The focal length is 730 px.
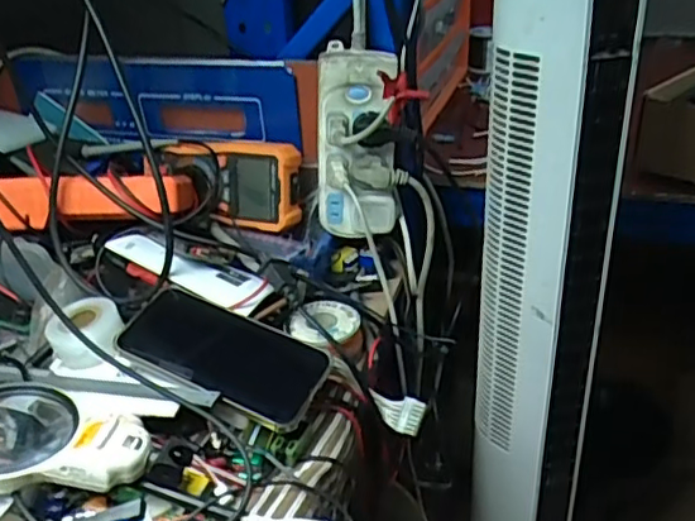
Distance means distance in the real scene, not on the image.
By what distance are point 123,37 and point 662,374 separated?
1.039 m

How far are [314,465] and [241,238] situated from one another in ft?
0.824

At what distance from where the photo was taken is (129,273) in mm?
643

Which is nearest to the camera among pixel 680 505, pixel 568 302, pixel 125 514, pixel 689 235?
pixel 125 514

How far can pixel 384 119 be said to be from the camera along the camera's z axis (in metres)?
0.656

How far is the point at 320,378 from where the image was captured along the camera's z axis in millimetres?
554

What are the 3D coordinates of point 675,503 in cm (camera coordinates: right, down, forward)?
(61.4, 45.5, 136.2)

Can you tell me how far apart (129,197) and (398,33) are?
277mm

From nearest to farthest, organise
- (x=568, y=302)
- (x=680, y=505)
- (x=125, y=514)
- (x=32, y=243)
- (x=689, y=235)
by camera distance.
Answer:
1. (x=125, y=514)
2. (x=32, y=243)
3. (x=568, y=302)
4. (x=689, y=235)
5. (x=680, y=505)

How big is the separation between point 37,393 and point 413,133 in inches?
14.84

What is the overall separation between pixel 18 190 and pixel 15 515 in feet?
0.909

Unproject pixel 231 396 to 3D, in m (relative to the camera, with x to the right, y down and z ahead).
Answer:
(-0.086, 0.101, 0.540)

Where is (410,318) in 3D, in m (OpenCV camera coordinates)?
(0.067, 0.062, 0.785)

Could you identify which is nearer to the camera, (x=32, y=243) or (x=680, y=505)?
(x=32, y=243)

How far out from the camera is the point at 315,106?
0.674 meters

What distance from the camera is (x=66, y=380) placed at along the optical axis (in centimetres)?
56.4

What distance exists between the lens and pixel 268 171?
2.261 feet

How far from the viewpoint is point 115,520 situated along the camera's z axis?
0.450m

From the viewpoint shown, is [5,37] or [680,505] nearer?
[5,37]

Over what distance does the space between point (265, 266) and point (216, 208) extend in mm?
119

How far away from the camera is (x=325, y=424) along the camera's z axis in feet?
1.930

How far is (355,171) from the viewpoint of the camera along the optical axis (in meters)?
0.677

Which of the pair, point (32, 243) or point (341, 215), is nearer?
point (32, 243)
